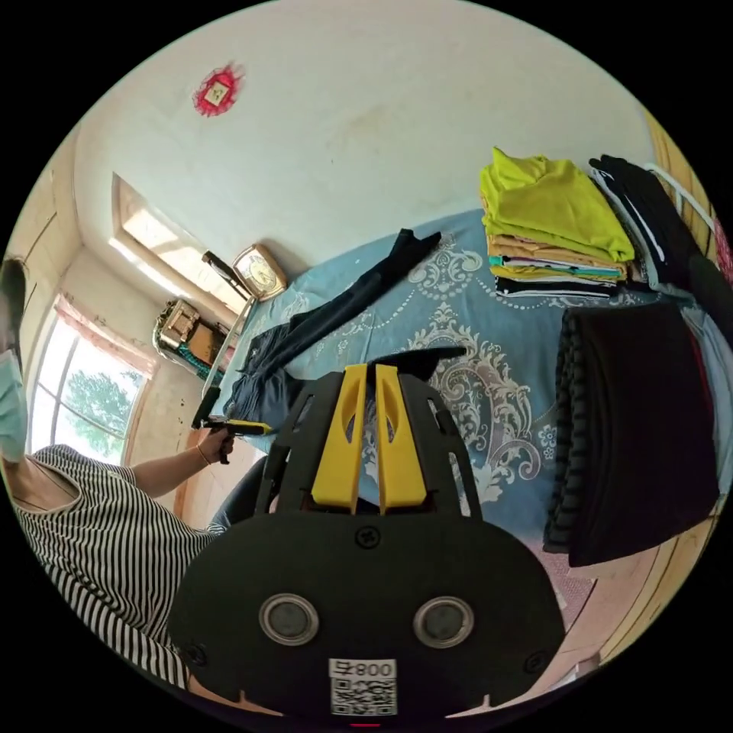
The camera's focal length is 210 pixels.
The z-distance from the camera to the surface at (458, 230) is 80.2 centimeters.
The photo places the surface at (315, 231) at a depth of 118.0 centimeters.
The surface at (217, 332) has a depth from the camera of 295.5 centimeters.
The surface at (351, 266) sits 113.4 centimeters from the camera.
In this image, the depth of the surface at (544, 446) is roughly 35.2 centimeters.
